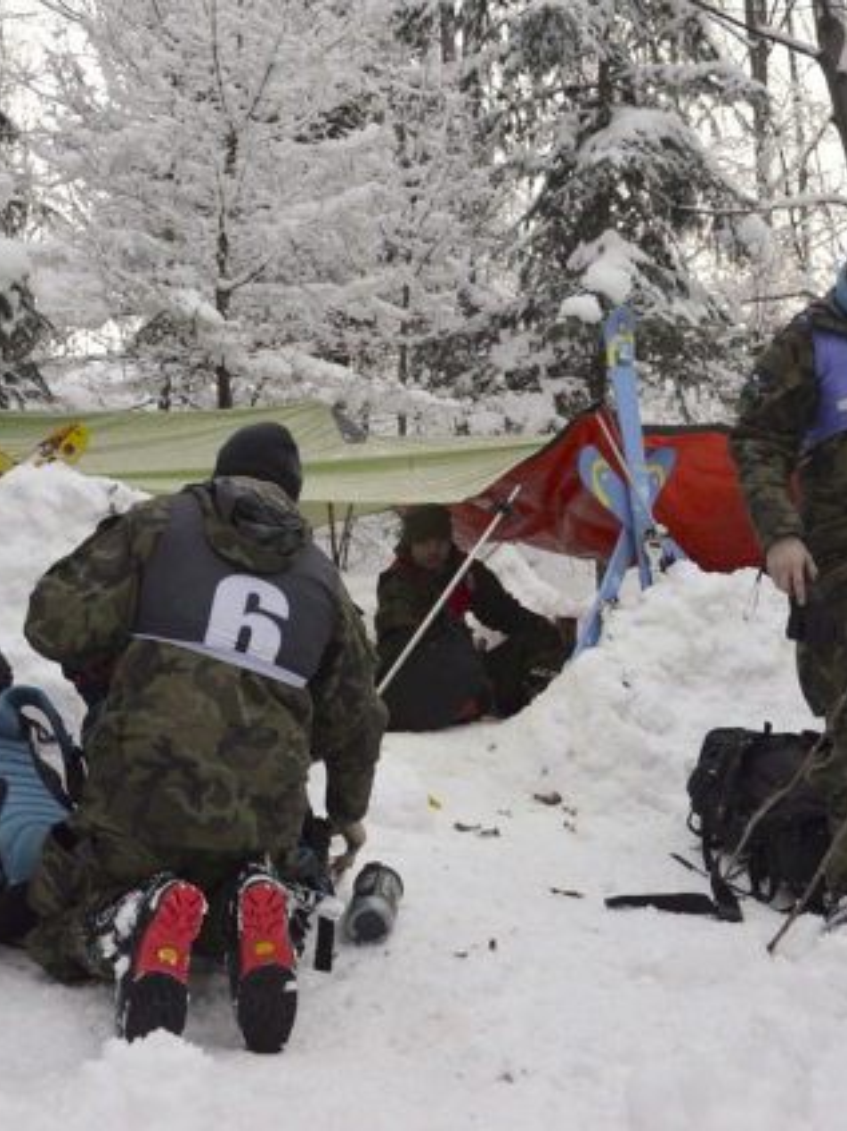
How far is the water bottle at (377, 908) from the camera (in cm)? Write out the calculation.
Edge pixels: (382, 863), (357, 945)
Physical size ≈ 23.3 cm
Apparent size = √((382 − 357)² + (945 − 863)²) = 86 px
Focal length ≈ 1100 px
Depth = focal length × physical size ÷ apparent size = 1100 × 23.3 ÷ 86 = 298.0 cm
